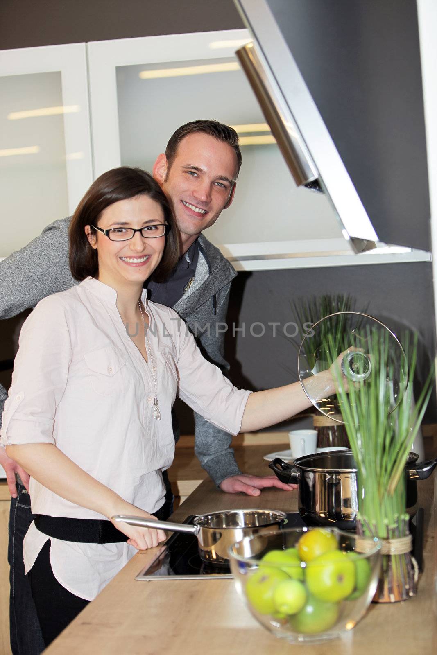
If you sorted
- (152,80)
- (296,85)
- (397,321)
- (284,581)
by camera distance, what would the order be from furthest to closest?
(397,321), (152,80), (296,85), (284,581)

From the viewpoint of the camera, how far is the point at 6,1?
226cm

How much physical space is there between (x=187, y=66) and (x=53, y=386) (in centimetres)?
114

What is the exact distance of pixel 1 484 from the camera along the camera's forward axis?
1.95 m

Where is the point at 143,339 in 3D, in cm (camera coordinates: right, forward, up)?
(-16, 139, -3)

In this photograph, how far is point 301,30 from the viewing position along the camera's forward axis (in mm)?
768

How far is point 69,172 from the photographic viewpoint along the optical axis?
1.91 meters

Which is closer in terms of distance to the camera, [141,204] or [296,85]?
[296,85]

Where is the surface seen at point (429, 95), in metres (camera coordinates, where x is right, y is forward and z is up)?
(0.20, 0.61, 0.22)

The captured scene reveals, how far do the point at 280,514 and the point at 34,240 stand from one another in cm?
93

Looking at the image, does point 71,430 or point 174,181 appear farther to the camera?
point 174,181

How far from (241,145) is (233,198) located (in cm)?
15

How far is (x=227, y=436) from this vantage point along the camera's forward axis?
178cm

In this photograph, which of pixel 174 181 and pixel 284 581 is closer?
pixel 284 581

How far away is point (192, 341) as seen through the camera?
1.58m

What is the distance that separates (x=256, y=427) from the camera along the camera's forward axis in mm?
1523

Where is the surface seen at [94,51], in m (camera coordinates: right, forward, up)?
(-0.36, 1.88, 0.80)

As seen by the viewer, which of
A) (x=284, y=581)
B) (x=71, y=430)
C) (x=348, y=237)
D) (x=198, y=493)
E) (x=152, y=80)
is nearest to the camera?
(x=284, y=581)

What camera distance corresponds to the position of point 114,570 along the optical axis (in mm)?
1192

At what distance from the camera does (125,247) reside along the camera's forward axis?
1339 mm

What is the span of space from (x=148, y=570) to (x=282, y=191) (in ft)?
4.07

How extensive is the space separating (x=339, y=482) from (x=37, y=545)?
0.59 metres

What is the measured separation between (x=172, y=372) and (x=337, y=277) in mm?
1107
